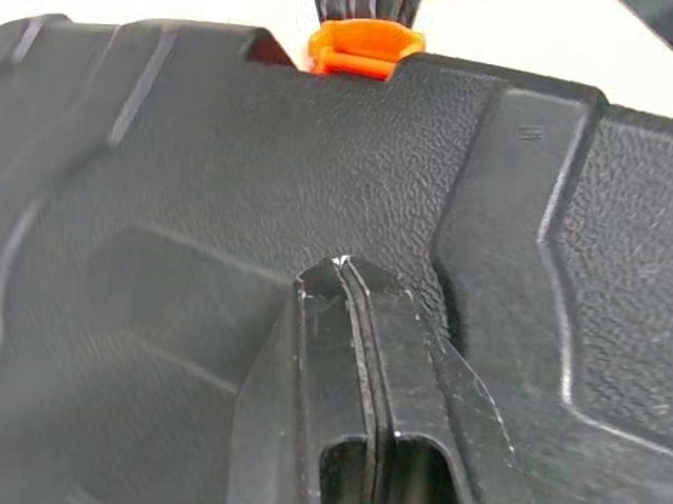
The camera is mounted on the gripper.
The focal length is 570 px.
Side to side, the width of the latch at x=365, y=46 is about 0.5 inches.
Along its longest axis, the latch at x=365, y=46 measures 1.0 inches.
